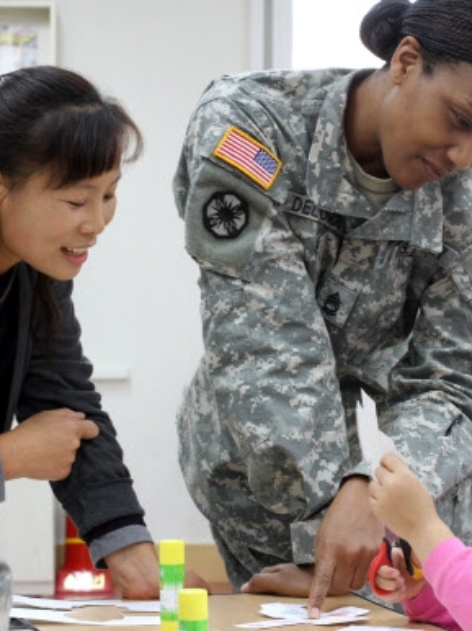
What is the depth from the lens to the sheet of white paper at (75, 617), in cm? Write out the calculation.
Opposite edges: (9, 615), (158, 616)
Physical size across the view ≈ 17.3 cm
Size in pixels = sqrt((158 - 9)^2 + (616 - 615)^2) = 149 px
Focal length ≈ 2060 px
Depth = focal length * physical size / size in pixels = 2060 * 17.3 / 149 = 239.2 cm
